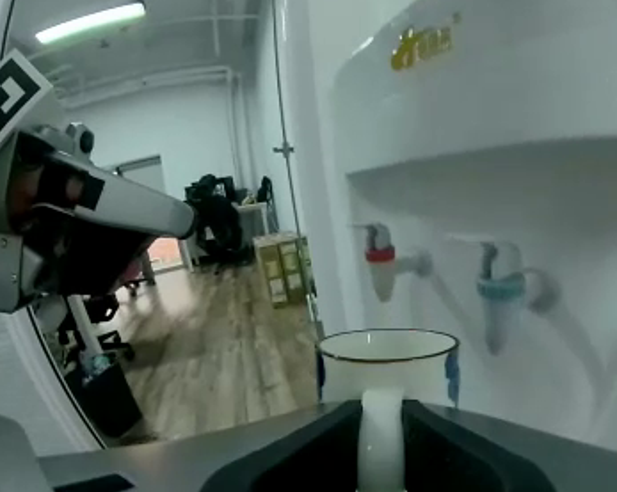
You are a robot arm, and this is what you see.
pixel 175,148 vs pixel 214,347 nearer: pixel 214,347
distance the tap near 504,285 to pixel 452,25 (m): 0.14
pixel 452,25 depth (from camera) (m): 0.11
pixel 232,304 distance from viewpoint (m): 2.24
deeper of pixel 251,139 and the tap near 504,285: pixel 251,139
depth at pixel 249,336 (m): 1.61
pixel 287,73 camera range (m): 0.70
